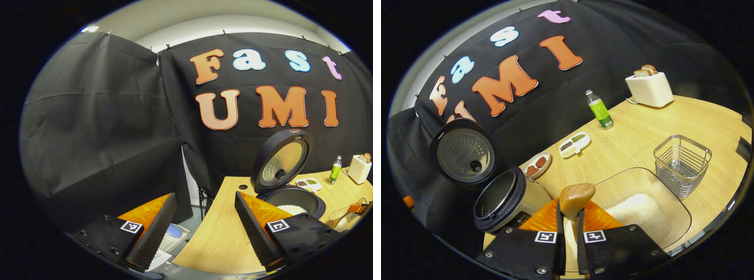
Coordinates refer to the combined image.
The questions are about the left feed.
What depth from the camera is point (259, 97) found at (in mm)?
658

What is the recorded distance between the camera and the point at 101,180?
0.423m

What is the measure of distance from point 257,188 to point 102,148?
639 millimetres

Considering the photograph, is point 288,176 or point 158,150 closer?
point 288,176

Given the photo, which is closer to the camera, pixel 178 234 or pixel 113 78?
pixel 113 78

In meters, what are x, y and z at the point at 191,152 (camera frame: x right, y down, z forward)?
(0.045, 0.126, 1.081)

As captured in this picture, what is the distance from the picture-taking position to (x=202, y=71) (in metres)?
0.823

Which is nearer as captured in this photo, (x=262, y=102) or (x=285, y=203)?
(x=285, y=203)

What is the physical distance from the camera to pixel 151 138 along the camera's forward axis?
76.5 centimetres

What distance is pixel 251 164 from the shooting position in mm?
795

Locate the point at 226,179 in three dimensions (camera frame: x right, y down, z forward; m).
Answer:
(0.290, 0.332, 0.846)

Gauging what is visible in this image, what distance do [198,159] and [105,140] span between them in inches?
31.59

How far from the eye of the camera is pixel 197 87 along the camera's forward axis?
2.902 ft

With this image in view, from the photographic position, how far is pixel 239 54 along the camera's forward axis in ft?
2.104

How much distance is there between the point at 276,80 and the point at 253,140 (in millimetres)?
506

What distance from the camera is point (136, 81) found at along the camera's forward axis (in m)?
0.720

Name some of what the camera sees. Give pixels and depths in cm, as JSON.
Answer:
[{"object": "dark pot", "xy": [292, 200], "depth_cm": 28.5}]

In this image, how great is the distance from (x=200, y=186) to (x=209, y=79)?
1096 millimetres
